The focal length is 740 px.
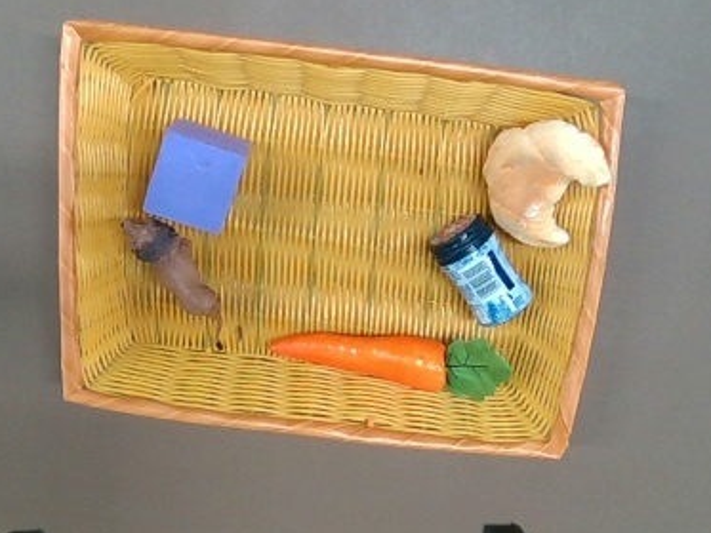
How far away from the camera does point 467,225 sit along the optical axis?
56.3 cm

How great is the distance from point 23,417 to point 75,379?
0.112 metres

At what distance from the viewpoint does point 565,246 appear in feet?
1.851

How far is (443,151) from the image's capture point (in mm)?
582

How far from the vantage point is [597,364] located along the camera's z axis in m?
0.625

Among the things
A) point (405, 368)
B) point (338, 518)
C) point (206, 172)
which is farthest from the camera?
point (338, 518)

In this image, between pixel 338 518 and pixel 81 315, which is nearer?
pixel 81 315

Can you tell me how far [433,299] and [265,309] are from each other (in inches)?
5.39

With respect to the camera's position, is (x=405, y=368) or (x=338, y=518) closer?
(x=405, y=368)

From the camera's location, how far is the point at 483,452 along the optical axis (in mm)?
575

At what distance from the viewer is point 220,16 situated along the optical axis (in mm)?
558

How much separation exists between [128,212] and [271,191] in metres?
0.114

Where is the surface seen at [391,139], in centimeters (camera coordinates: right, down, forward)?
(2.8, -9.9, 57.9)

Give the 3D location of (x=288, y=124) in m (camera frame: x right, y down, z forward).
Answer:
(-0.052, -0.110, 0.572)

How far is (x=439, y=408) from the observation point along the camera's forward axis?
58.9cm

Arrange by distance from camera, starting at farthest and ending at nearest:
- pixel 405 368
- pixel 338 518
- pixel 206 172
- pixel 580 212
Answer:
1. pixel 338 518
2. pixel 405 368
3. pixel 580 212
4. pixel 206 172

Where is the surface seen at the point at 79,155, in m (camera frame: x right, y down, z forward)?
(-0.196, -0.079, 0.512)

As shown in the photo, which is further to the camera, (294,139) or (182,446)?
(182,446)

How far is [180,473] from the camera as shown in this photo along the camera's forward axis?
63.0 centimetres

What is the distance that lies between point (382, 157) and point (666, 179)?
22.6 centimetres

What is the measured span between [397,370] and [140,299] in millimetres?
215

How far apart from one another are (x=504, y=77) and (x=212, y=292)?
0.267 meters

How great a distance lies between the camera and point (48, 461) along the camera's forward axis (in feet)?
2.051
